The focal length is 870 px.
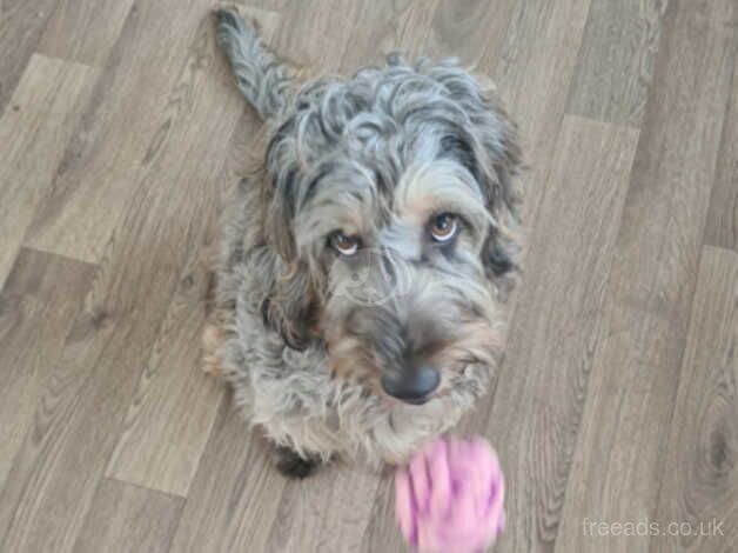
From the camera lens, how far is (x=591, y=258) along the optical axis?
262cm

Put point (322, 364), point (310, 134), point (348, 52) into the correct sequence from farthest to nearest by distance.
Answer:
point (348, 52) > point (322, 364) > point (310, 134)

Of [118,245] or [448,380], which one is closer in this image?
[448,380]

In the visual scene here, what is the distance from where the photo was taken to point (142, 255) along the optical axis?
8.65ft

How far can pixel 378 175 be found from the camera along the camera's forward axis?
63.6 inches

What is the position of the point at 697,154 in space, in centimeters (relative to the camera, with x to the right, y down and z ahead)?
(103, -38, 273)

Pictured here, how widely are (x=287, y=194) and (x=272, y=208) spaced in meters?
0.05

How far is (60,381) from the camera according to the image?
8.25ft

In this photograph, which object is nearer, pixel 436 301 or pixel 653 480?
pixel 436 301

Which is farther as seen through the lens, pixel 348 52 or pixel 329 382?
pixel 348 52

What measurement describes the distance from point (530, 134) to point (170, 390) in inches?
53.1

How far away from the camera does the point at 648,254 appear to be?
262cm

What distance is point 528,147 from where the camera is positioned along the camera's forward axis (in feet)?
8.91

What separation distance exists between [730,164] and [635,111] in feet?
1.10

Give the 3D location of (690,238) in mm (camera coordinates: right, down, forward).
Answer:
(974, -116, 2639)

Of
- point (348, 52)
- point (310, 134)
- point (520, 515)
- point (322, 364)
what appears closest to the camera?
point (310, 134)

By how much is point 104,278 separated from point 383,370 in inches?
50.5

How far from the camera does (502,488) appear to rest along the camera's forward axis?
6.89ft

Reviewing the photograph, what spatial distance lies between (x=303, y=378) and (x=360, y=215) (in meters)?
0.54

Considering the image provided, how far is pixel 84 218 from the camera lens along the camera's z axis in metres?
2.69

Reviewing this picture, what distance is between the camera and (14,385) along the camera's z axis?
8.27ft

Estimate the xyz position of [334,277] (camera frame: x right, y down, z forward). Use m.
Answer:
(-0.07, 0.00, 1.74)

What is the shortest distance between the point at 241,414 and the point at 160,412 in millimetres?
236
